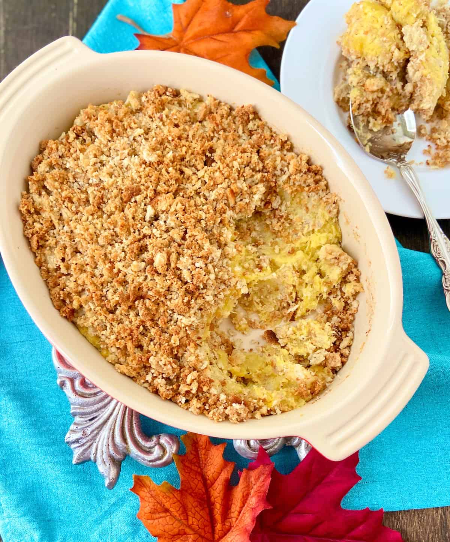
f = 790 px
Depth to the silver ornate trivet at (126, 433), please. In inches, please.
22.9 in
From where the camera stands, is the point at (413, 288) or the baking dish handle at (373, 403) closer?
The baking dish handle at (373, 403)
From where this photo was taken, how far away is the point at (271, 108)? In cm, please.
55.1 cm
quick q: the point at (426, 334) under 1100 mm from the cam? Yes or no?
Yes
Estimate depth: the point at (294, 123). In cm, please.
54.7 cm
